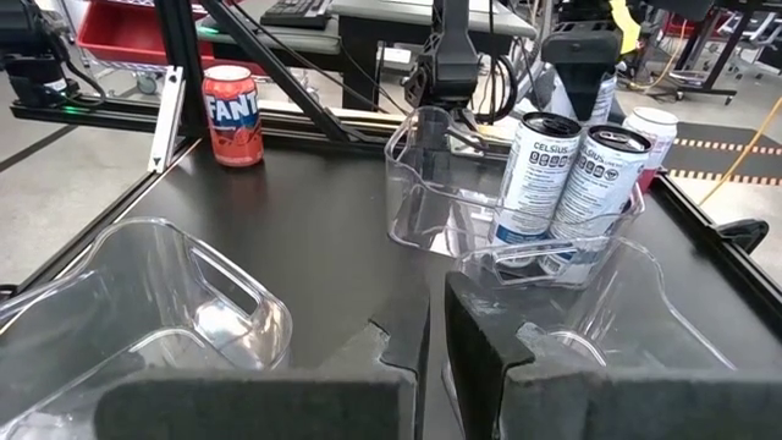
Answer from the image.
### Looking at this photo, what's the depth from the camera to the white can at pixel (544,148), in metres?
0.317 m

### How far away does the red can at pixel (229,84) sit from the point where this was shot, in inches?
19.1 in

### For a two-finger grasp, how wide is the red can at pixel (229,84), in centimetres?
6.0 cm

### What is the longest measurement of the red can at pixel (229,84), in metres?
0.129 m

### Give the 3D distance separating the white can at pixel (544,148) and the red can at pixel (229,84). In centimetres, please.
38.2 cm

